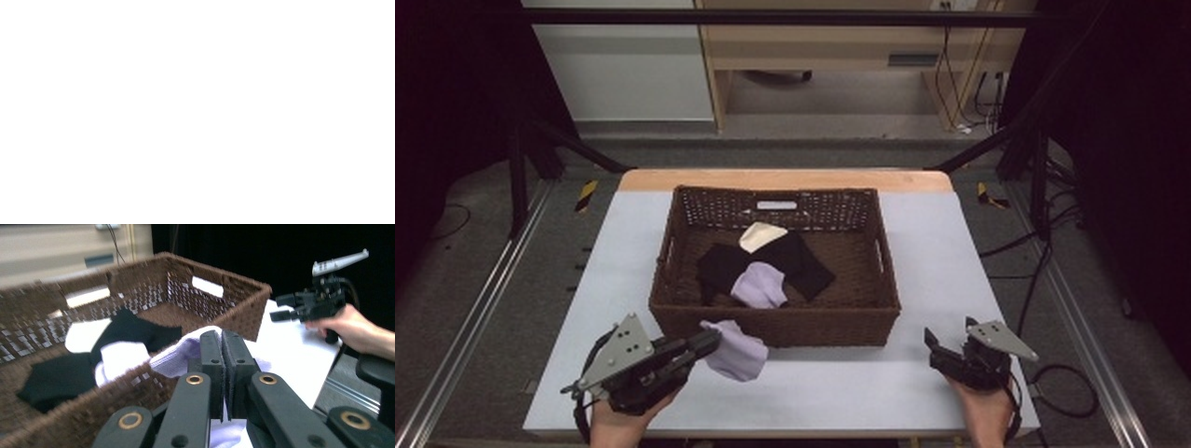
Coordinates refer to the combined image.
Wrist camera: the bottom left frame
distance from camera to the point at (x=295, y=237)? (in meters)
1.139
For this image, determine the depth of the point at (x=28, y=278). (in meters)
1.231
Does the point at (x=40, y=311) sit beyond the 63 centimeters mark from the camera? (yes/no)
no
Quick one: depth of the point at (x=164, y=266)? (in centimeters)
46.3
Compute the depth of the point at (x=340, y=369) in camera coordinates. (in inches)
55.1
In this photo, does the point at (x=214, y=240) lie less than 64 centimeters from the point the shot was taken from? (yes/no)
no
